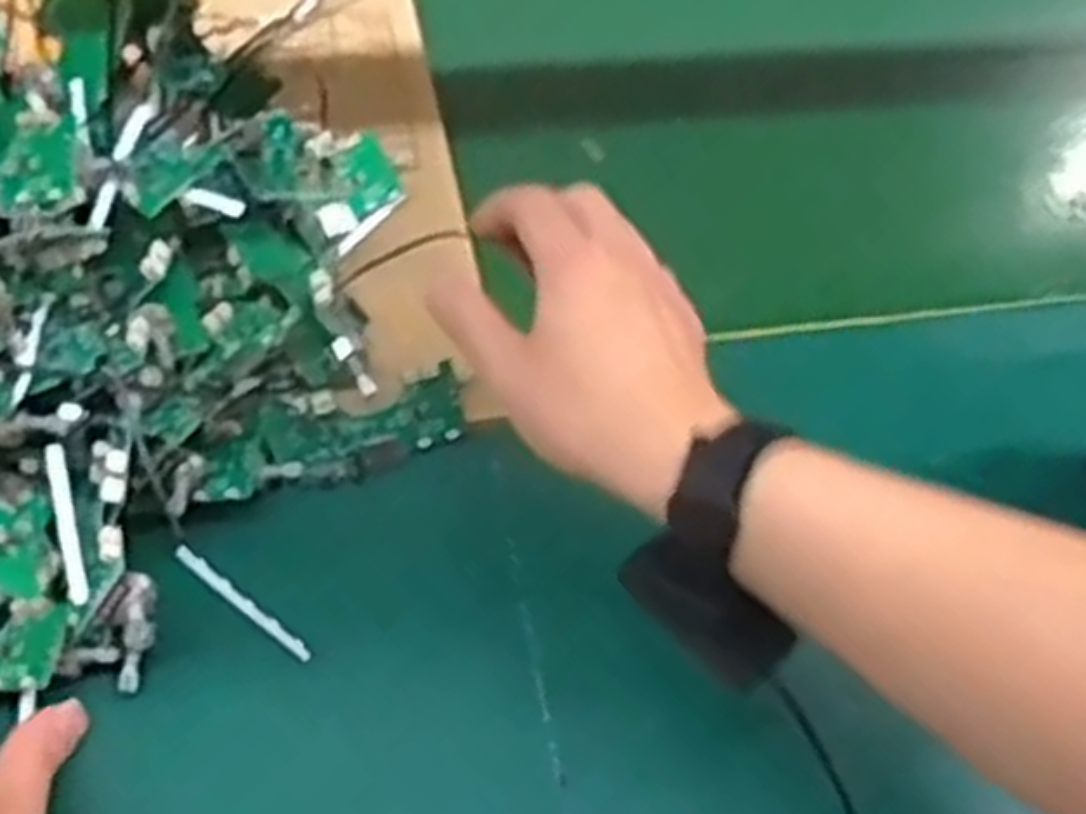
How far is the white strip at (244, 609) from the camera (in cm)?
50.6
